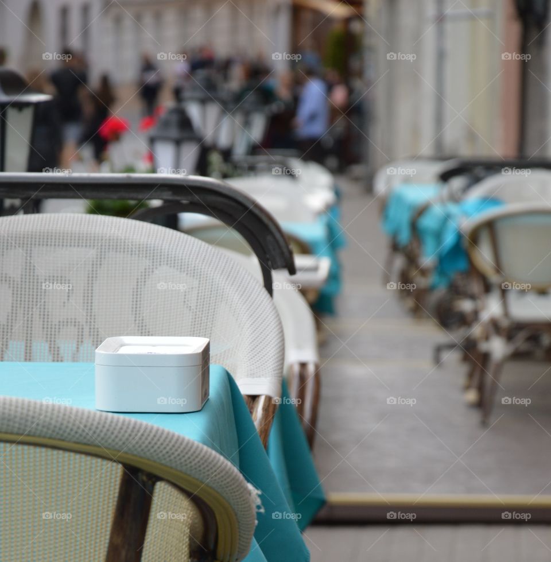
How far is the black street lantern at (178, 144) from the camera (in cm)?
799.6
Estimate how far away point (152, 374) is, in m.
2.508
